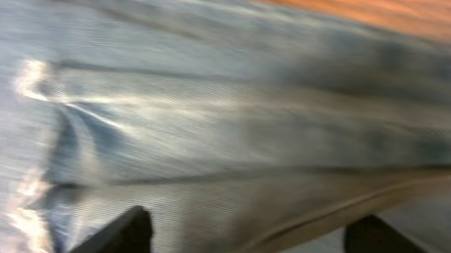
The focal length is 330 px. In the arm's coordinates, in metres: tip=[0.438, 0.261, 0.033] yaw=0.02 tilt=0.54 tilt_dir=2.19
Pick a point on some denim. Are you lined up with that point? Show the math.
Denim: at (260, 118)
Where the gripper would land: (280, 190)
Error right in the image ~ -0.008 m
Error up in the image ~ 0.028 m
Image right, in the arm's axes = (cos(yaw), sin(yaw)) = (cos(0.02), sin(0.02)) = (1.000, 0.020)
Image up, in the arm's axes = (-sin(yaw), cos(yaw)) = (-0.020, 1.000)
Move = error right * image right + error up * image up = -0.008 * (1.000, 0.020) + 0.028 * (-0.020, 1.000) = (-0.009, 0.028) m
New position = tip + move = (0.438, 0.261) + (-0.009, 0.028) = (0.429, 0.289) m
Length of the move = sqrt((-0.009)**2 + 0.028**2) = 0.029 m
Lined up (within 0.02 m)? 0.029 >= 0.02, so no
